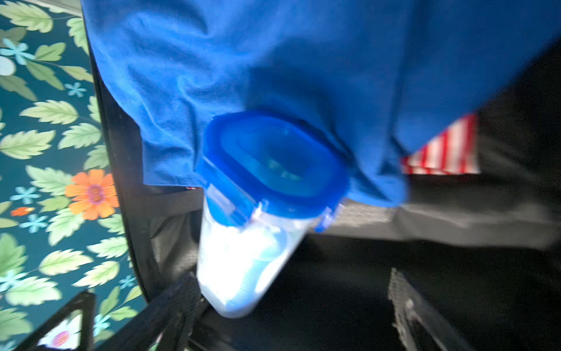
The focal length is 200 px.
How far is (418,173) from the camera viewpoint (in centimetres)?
11.9

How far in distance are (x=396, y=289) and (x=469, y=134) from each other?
82 mm

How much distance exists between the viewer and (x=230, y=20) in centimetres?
11.7

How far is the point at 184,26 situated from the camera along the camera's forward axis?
0.410 ft

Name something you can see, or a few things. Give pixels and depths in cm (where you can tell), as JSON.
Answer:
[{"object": "red-and-white striped cloth", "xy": [440, 152], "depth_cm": 10.9}, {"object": "blue lid", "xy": [275, 158]}]

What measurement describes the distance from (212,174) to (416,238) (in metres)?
0.137

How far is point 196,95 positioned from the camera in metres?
0.150

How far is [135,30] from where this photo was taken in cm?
12.9

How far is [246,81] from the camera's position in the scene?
5.31 inches

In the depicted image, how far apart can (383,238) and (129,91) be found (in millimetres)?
220

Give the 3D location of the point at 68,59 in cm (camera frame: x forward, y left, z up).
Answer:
(41.4, 46.9, 21.8)

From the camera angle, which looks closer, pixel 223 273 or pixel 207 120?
pixel 223 273

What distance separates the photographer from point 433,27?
7.9 centimetres

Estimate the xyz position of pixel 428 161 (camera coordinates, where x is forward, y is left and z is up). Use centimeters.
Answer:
(11.3, -7.9, 0.4)

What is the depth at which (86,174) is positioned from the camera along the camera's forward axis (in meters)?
0.437

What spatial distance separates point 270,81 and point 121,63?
0.107 m

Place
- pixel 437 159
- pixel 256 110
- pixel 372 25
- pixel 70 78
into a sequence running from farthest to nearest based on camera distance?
1. pixel 70 78
2. pixel 256 110
3. pixel 437 159
4. pixel 372 25

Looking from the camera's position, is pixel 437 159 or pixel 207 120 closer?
pixel 437 159
